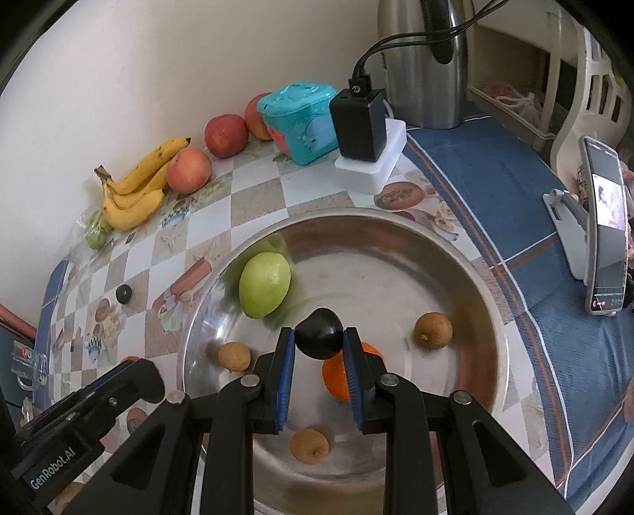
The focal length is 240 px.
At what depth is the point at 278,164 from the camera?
0.959 ft

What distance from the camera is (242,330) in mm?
193

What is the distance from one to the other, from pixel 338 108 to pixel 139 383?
0.789ft

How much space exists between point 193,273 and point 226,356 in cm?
11.7

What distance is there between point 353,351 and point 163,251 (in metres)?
0.284

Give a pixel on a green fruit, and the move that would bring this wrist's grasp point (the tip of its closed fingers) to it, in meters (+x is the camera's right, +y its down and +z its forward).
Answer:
[264,284], offset (-0.038, -0.028, 0.045)

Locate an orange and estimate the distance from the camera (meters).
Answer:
(337, 380), 0.133 meters

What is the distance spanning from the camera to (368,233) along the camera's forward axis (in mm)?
187

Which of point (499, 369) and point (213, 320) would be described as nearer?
point (499, 369)

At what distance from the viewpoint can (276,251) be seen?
7.92 inches

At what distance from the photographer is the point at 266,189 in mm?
273

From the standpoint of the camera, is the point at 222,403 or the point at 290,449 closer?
the point at 222,403

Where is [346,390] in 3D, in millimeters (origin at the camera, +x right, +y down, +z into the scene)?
(18, 69, 130)

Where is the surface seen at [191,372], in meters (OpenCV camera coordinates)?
(-0.097, 0.078, 0.161)

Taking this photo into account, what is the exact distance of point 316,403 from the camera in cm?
15.6

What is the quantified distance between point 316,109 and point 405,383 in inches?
10.26

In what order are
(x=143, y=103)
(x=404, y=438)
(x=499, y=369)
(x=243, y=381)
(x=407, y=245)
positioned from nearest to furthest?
(x=404, y=438)
(x=243, y=381)
(x=499, y=369)
(x=407, y=245)
(x=143, y=103)

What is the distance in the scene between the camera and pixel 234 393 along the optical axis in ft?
0.232

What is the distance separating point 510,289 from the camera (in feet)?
0.499
